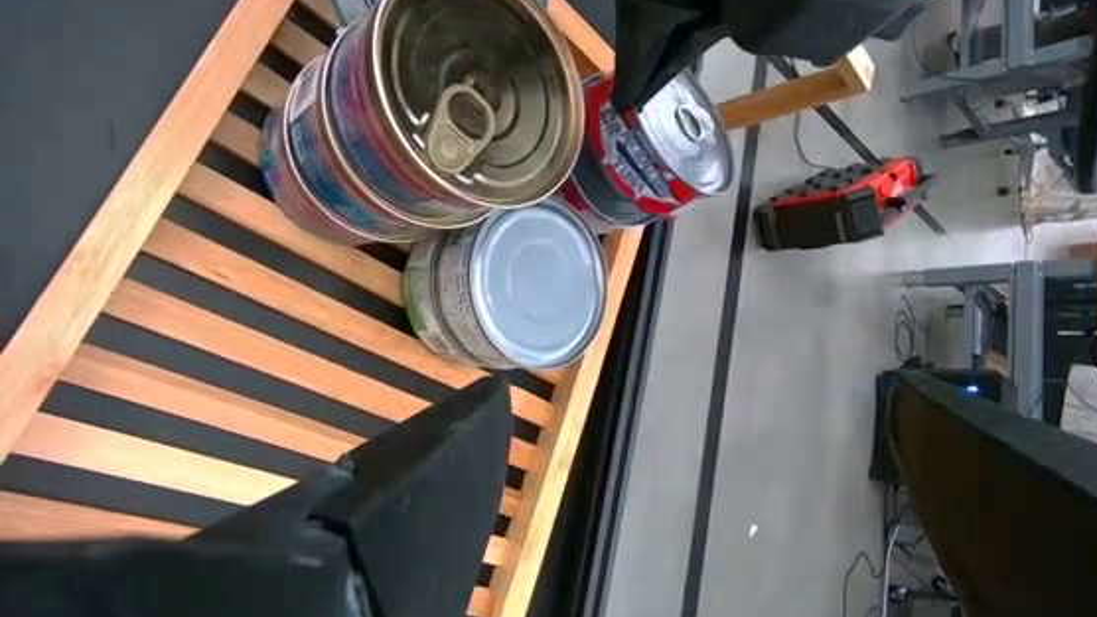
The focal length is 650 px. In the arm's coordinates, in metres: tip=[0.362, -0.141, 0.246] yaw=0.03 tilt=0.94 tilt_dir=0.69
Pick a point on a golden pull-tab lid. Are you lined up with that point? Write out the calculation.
Golden pull-tab lid: pixel (470, 95)
Going straight down, the gripper lands at: (234, 402)
Offset right in the picture ≈ 0.027 m
Offset up in the picture ≈ 0.105 m
Picture right, in the arm's axes = (cos(yaw), sin(yaw)) = (cos(0.03), sin(0.03)) = (1.000, 0.030)
Picture up, in the arm's axes = (-sin(yaw), cos(yaw)) = (-0.030, 1.000)
Move = offset right × picture right + offset up × picture up = 0.027 × (1.000, 0.030) + 0.105 × (-0.030, 1.000) = (0.024, 0.106) m
Target = tip + move = (0.362, -0.141) + (0.024, 0.106) = (0.386, -0.035) m
Length of the move = √(0.024² + 0.106²) = 0.109 m
Lined up (within 0.02 m)? 0.109 ≥ 0.02, so no
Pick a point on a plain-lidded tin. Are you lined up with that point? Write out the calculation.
Plain-lidded tin: pixel (529, 286)
Going straight down, the gripper lands at: (234, 402)
Offset right in the picture ≈ 0.104 m
Offset up in the picture ≈ 0.055 m
Picture right, in the arm's axes = (cos(yaw), sin(yaw)) = (cos(0.03), sin(0.03)) = (1.000, 0.030)
Picture up, in the arm's axes = (-sin(yaw), cos(yaw)) = (-0.030, 1.000)
Move = offset right × picture right + offset up × picture up = 0.104 × (1.000, 0.030) + 0.055 × (-0.030, 1.000) = (0.102, 0.058) m
Target = tip + move = (0.362, -0.141) + (0.102, 0.058) = (0.464, -0.083) m
Length of the move = √(0.102² + 0.058²) = 0.117 m
Lined up (within 0.02 m)? 0.117 ≥ 0.02, so no
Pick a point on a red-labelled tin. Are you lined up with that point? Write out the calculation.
Red-labelled tin: pixel (661, 142)
Going straight down, the gripper lands at: (234, 402)
Offset right in the picture ≈ 0.148 m
Offset up in the picture ≈ 0.129 m
Picture right, in the arm's axes = (cos(yaw), sin(yaw)) = (cos(0.03), sin(0.03)) = (1.000, 0.030)
Picture up, in the arm's axes = (-sin(yaw), cos(yaw)) = (-0.030, 1.000)
Move = offset right × picture right + offset up × picture up = 0.148 × (1.000, 0.030) + 0.129 × (-0.030, 1.000) = (0.144, 0.133) m
Target = tip + move = (0.362, -0.141) + (0.144, 0.133) = (0.506, -0.008) m
Length of the move = √(0.144² + 0.133²) = 0.196 m
Lined up (within 0.02 m)? 0.196 ≥ 0.02, so no
